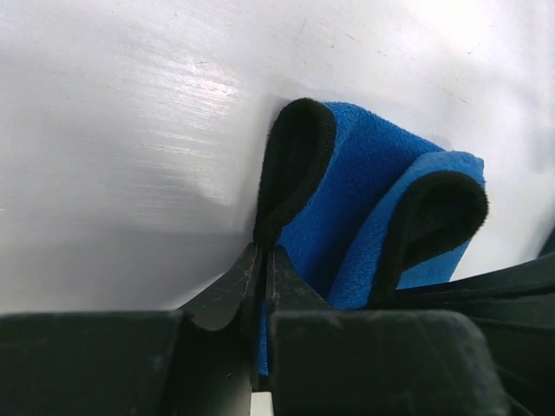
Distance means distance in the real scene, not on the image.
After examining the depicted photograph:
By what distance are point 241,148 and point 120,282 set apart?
0.214 ft

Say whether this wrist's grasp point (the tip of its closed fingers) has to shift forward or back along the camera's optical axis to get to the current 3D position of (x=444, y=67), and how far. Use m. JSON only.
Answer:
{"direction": "forward", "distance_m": 0.036}

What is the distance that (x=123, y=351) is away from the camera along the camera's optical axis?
0.031 m

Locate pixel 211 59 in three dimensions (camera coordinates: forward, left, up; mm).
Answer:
(112, 23, 51)

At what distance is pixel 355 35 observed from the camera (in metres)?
0.143

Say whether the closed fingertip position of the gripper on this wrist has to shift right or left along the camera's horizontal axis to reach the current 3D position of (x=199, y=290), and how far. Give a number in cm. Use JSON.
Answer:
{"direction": "left", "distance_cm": 2.7}

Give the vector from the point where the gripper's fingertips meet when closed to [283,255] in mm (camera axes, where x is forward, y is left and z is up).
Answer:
(-24, -7, 1)

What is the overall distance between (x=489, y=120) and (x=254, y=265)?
213 mm

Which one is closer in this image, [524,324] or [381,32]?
[524,324]

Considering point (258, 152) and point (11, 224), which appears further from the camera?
point (258, 152)

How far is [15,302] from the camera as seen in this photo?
0.334 ft

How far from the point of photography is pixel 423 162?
0.496ft

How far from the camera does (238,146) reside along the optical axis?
0.128 metres

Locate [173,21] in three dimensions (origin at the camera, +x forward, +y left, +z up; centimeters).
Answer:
(10.2, 3.2, 5.8)

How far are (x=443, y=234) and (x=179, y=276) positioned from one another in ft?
0.354

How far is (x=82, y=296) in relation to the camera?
0.370ft

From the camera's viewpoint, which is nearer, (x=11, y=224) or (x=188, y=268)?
(x=11, y=224)

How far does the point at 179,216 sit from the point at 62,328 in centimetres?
9.3

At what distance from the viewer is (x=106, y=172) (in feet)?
0.343

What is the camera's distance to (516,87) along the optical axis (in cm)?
24.1

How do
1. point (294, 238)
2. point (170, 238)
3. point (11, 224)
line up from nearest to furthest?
1. point (11, 224)
2. point (170, 238)
3. point (294, 238)

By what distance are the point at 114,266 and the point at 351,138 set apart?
10.4 cm

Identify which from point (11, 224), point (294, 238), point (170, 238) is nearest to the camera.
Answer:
point (11, 224)

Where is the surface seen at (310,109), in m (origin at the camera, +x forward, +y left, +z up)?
(0.128, -0.011, 0.039)

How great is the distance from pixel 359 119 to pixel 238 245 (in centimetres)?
7.4

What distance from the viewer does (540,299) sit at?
0.352 ft

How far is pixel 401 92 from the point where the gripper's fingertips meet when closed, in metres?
0.105
